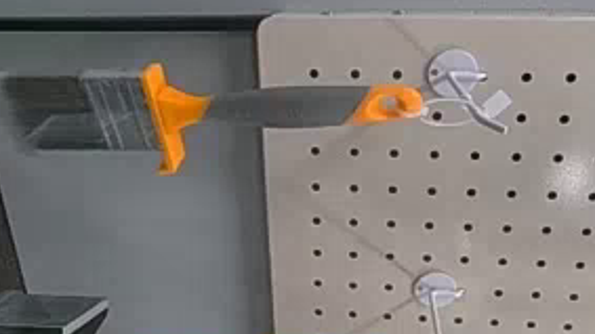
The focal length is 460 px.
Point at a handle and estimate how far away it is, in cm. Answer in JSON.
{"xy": [308, 106], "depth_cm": 22.7}
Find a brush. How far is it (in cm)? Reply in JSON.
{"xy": [99, 110], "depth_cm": 23.7}
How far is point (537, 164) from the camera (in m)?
0.325
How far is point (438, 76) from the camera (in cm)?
30.9
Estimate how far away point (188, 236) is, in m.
0.408
